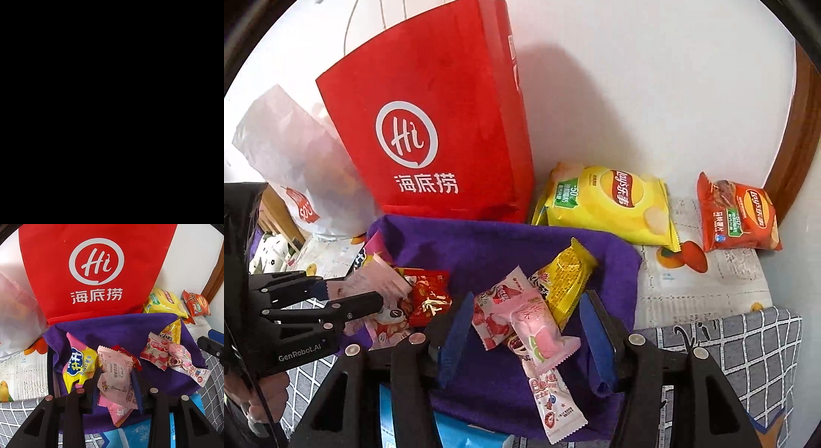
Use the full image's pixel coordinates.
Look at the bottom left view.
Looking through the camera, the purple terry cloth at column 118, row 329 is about 24 cm away.
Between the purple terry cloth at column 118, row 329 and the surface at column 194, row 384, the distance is 22 cm.
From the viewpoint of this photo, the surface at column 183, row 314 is 29 cm away.
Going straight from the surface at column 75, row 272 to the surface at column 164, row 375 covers 25 cm.
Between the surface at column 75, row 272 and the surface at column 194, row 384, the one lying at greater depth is the surface at column 194, row 384.
